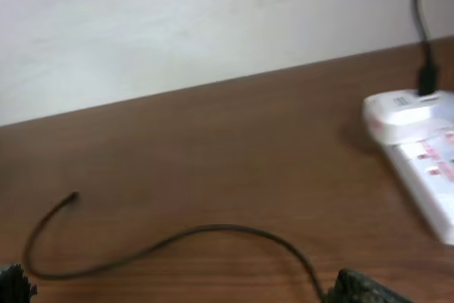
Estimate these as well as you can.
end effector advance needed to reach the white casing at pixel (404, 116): 21.9 cm.
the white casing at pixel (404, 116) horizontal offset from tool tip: Right by 20.6 cm.
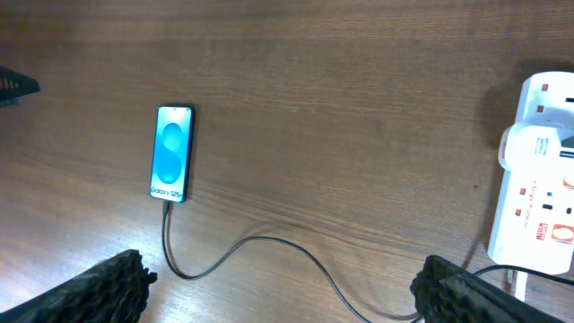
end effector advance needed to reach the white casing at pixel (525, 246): 16.6 cm.
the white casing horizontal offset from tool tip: Right by 24.9 cm.
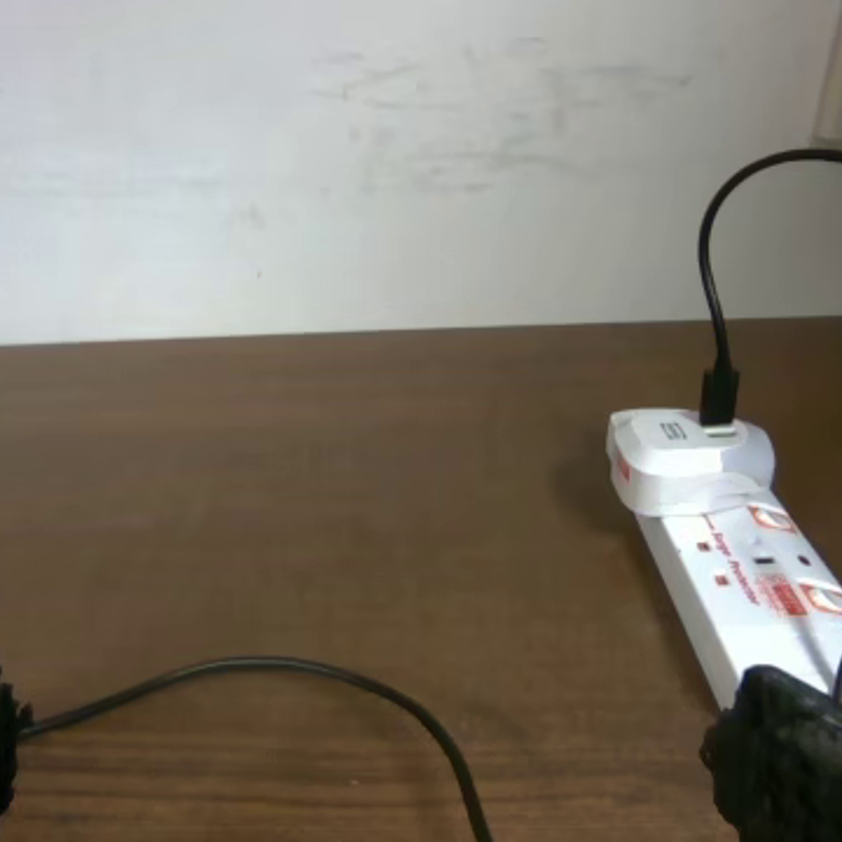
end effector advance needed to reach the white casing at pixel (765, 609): 17.4 cm.
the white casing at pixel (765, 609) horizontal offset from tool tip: Right by 15.7 cm.
